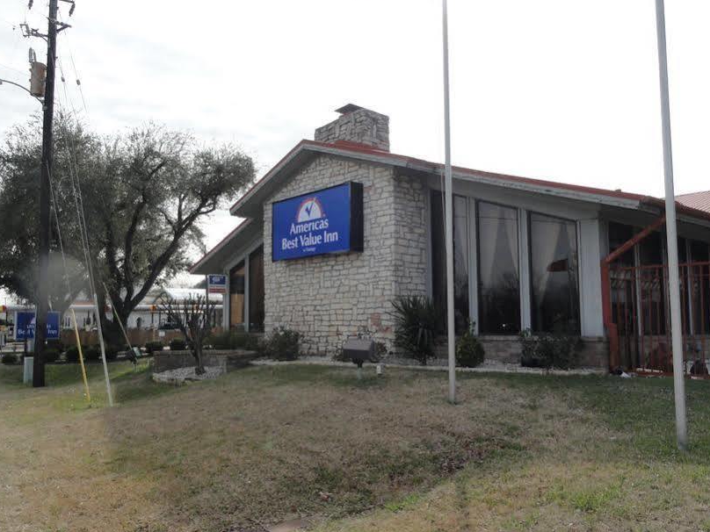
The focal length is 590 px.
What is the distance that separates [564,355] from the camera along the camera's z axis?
10.1 metres

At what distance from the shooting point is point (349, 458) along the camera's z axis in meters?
6.09

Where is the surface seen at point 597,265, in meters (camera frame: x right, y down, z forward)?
(4.20, -0.01, 10.44)

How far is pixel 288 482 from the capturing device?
224 inches

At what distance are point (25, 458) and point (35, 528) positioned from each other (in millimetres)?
2564

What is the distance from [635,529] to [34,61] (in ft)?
57.3

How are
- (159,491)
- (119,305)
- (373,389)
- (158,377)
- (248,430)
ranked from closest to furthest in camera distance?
(159,491)
(248,430)
(373,389)
(158,377)
(119,305)

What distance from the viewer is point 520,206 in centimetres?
1156

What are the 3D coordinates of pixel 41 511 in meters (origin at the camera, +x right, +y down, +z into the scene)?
(-2.86, 2.24, 5.23)

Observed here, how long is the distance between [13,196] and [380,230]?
13.2 metres

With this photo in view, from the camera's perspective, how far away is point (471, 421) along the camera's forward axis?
6.90 meters

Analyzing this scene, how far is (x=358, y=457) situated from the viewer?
6085 mm

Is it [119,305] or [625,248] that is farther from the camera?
[119,305]

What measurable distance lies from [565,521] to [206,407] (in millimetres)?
6076

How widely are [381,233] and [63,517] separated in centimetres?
906

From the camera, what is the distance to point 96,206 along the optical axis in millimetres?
20044

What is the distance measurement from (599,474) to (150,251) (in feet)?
77.2

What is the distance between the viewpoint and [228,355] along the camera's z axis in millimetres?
13951

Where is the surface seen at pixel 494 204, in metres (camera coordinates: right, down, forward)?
(2.81, -1.25, 12.06)

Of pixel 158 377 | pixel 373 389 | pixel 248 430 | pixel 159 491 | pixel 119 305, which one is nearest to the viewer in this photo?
pixel 159 491

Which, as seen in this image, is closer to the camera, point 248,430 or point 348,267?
point 248,430

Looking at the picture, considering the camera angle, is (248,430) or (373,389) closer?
(248,430)

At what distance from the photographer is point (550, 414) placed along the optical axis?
706cm
